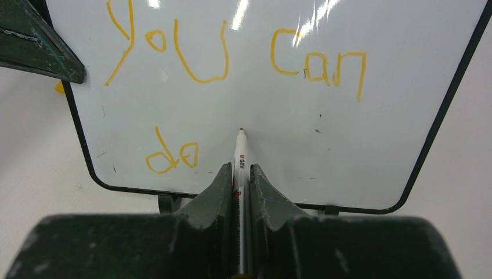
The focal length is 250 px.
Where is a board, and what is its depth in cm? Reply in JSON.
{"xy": [330, 74], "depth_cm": 18.7}
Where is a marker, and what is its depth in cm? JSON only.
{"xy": [241, 256], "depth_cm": 8.5}
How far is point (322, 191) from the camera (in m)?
0.236
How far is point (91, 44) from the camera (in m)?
0.190
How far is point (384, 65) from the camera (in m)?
0.180
